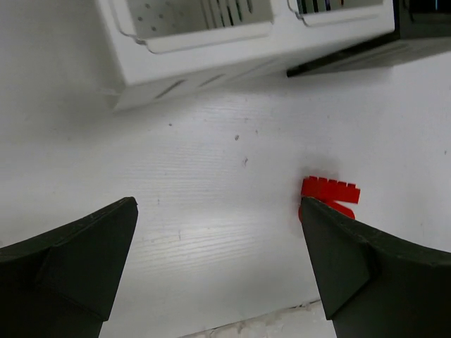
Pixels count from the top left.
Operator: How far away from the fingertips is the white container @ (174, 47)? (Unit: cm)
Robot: The white container @ (174, 47) is 8.0 cm away.
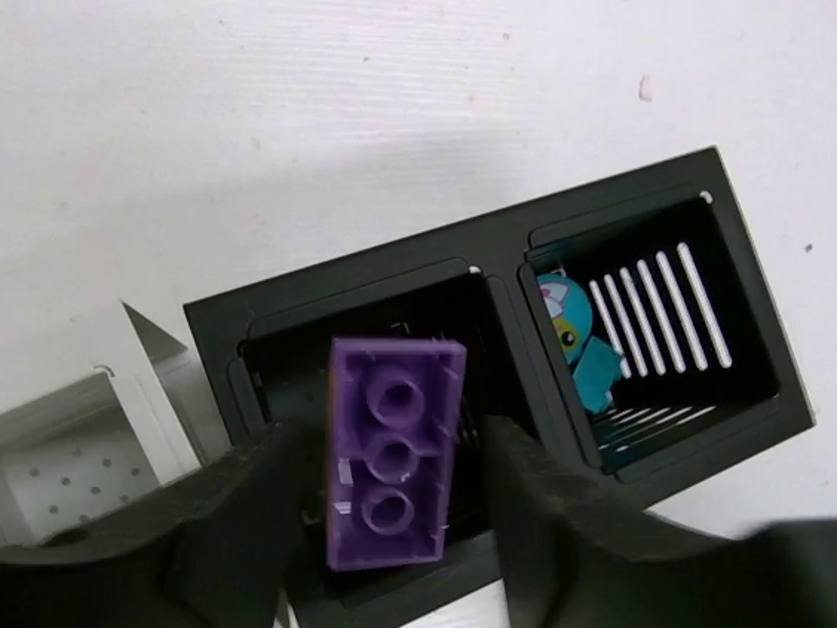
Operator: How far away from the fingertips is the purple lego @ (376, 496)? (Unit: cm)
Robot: The purple lego @ (376, 496) is 1.9 cm away.
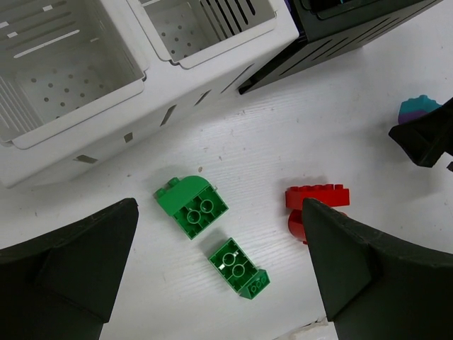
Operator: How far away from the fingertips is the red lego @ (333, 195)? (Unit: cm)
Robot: The red lego @ (333, 195) is 19.4 cm away.
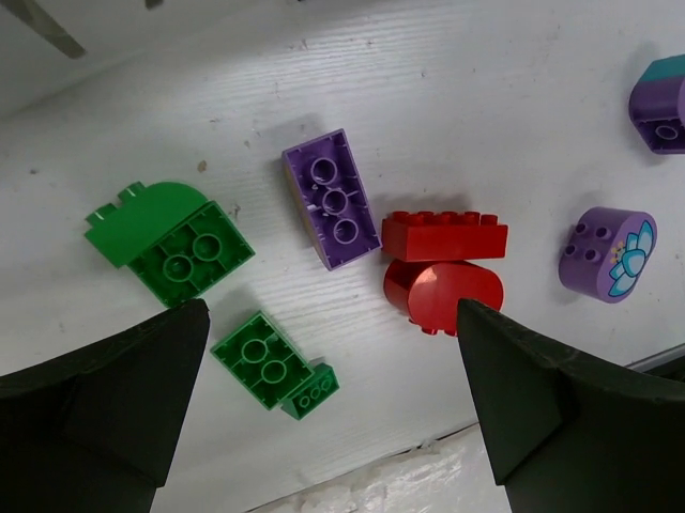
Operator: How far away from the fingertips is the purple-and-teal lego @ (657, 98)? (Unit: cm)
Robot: The purple-and-teal lego @ (657, 98) is 26.6 cm away.
